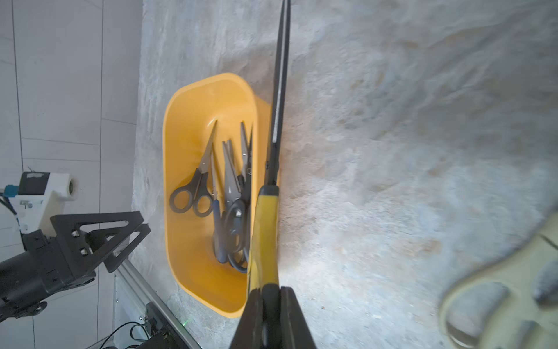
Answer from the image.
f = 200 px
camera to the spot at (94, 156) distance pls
I'd estimate 486 millimeters.

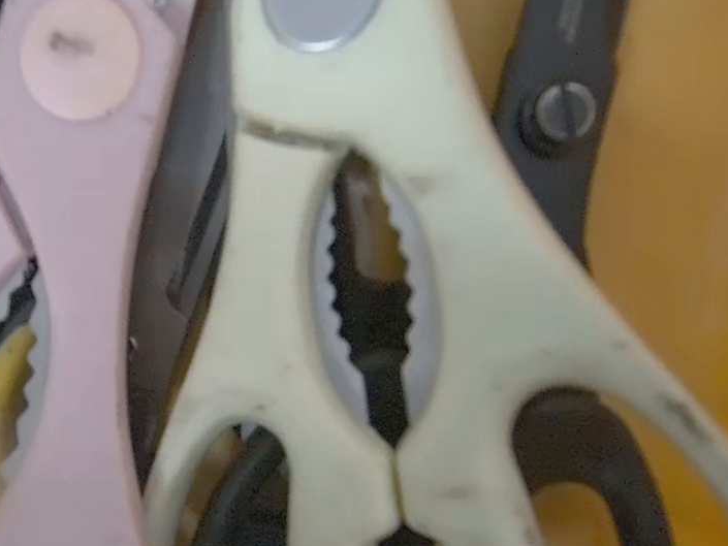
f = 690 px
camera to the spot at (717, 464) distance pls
I'd estimate 83 millimeters.

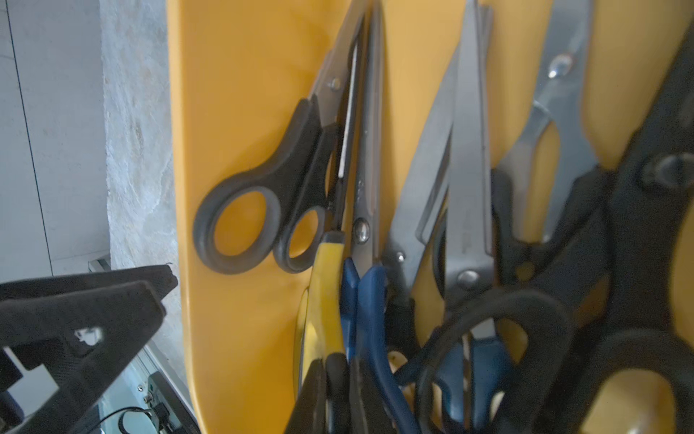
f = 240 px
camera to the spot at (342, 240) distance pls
I'd estimate 103 millimeters.

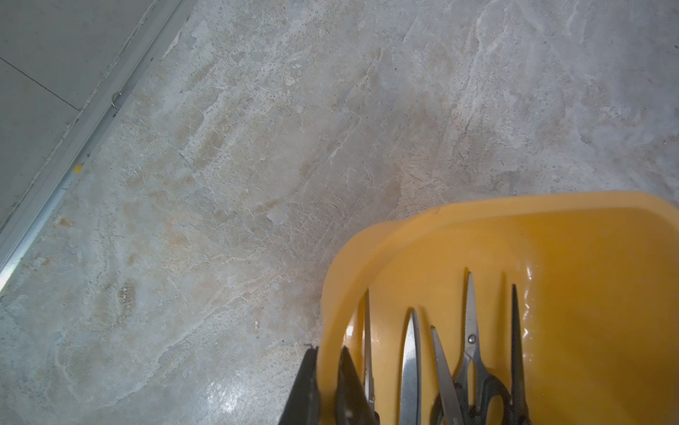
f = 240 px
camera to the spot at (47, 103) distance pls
I'd estimate 195 millimeters.

